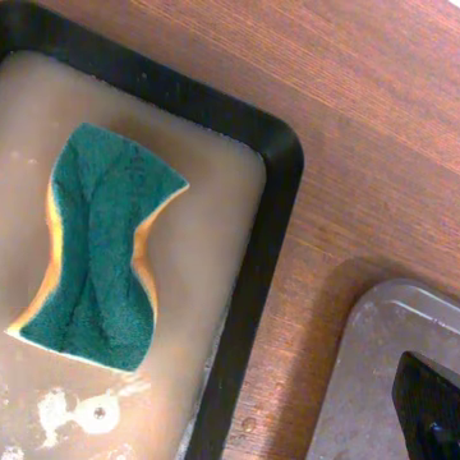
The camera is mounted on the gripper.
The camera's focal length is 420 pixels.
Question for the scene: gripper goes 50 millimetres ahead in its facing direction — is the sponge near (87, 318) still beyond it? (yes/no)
Yes
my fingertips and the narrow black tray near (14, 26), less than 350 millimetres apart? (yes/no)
Yes
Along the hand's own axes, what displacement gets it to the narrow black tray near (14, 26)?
Left by 94 millimetres, up by 74 millimetres and forward by 174 millimetres
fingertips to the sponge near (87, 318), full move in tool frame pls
Left by 51 millimetres, down by 57 millimetres and forward by 94 millimetres
